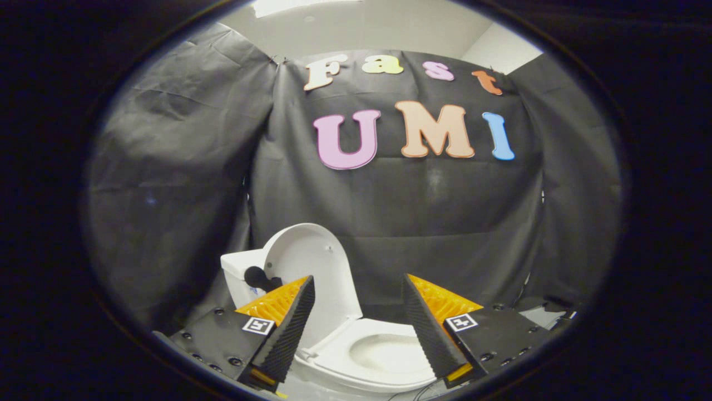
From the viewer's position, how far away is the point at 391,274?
2.338 feet

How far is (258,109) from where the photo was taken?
657 millimetres

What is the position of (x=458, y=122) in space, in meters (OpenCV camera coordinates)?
(0.436, -0.441, 0.651)

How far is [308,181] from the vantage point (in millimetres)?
745

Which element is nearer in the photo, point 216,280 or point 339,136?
point 216,280

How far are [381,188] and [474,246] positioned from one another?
515mm

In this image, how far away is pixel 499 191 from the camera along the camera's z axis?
0.656 meters

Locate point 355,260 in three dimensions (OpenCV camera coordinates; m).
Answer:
(-0.023, 0.249, 0.726)

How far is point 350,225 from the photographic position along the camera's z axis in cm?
73.2

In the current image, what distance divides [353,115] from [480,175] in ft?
2.079

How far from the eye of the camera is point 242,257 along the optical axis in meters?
0.342

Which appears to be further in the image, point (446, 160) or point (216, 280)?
point (446, 160)

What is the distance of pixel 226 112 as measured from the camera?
1.560 ft

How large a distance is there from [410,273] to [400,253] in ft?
0.381

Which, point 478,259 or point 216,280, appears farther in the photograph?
point 478,259

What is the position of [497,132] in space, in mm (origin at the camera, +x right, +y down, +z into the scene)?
(669, -424, 637)

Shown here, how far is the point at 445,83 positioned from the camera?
0.654 m

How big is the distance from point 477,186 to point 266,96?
116.8 centimetres

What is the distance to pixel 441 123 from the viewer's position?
658mm

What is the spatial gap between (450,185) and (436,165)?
0.112 metres

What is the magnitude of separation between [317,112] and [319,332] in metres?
0.975
